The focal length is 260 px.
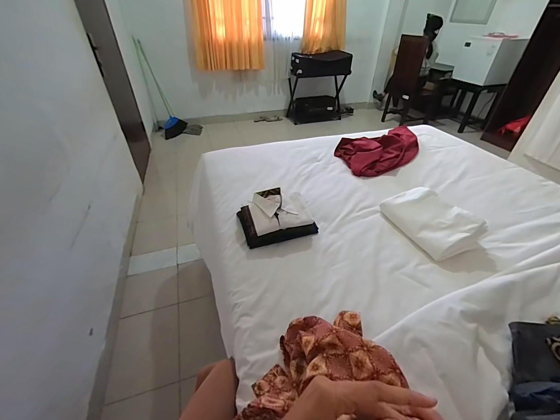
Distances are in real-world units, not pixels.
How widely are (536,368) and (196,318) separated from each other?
47.55 inches

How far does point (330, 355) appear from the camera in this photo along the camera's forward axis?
0.471 meters

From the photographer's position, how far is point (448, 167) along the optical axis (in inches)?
50.30

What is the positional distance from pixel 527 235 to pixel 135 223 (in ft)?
6.767

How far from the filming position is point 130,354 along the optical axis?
1.128m

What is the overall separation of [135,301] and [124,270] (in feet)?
0.678

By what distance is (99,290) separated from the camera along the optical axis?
1.160m

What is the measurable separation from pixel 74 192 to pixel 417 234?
4.393ft

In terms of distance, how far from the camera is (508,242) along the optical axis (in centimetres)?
86.3

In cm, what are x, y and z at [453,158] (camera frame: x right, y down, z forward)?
(89.5, -26.8, 133.9)

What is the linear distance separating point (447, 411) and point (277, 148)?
1117 mm

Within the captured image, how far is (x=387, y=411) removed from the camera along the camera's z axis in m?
0.243

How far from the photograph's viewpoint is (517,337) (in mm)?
573

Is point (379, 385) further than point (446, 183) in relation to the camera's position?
No

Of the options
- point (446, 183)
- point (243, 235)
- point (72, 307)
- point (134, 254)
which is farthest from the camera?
point (134, 254)

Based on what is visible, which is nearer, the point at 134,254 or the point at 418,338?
the point at 418,338

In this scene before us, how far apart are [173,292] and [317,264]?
1.078 meters

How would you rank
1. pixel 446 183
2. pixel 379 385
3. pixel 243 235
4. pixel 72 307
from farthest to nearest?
pixel 446 183
pixel 72 307
pixel 243 235
pixel 379 385

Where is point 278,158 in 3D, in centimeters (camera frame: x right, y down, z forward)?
(-0.5, -25.0, 125.8)

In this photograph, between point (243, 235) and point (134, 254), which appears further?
point (134, 254)

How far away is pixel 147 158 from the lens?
98.06 inches

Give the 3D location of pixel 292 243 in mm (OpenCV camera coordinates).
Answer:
(41, 111, 862)

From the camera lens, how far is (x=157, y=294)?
1455mm
